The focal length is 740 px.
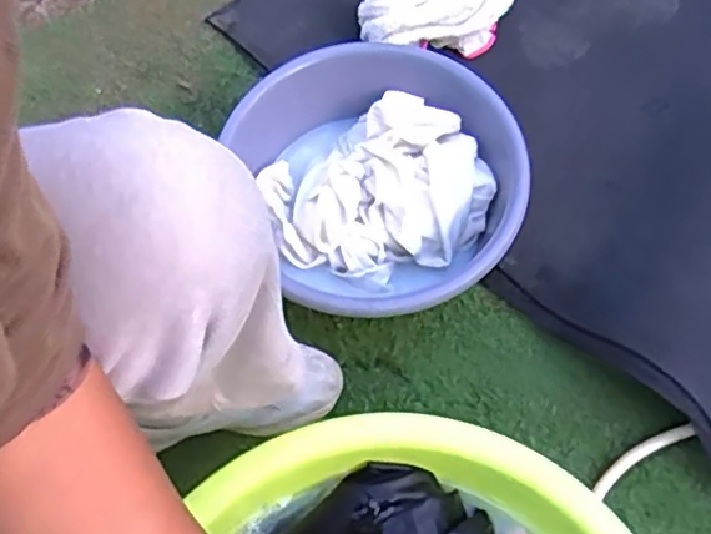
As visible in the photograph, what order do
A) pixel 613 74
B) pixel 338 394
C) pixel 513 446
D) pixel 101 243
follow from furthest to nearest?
pixel 613 74, pixel 338 394, pixel 513 446, pixel 101 243

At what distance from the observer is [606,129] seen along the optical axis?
1.059m

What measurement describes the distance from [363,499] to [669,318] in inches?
16.86

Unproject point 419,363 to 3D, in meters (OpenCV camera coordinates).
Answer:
(0.076, 0.112, 0.885)

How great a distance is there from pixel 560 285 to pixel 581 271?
3.5cm

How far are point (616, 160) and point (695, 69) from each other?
0.757ft

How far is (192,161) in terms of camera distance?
41.3cm

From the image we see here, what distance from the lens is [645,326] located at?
85.6cm

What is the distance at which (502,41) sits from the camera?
1.117m

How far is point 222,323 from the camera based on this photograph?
0.454 m

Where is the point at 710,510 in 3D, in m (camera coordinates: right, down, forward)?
(0.378, 0.257, 0.806)

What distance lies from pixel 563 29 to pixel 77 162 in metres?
0.915

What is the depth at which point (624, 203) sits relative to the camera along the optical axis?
98.6 centimetres

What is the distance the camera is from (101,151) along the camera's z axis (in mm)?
402

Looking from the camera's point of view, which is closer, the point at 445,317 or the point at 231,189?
the point at 231,189

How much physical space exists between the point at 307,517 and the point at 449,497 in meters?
0.127

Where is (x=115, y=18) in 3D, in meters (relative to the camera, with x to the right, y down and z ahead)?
(-0.364, -0.378, 1.102)

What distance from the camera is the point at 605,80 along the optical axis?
3.580ft

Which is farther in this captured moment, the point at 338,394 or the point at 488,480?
the point at 338,394

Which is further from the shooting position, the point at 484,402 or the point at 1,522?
the point at 484,402

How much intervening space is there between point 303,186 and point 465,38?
357mm

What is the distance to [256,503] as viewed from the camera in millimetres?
663

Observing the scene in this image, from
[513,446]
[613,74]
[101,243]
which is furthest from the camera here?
[613,74]
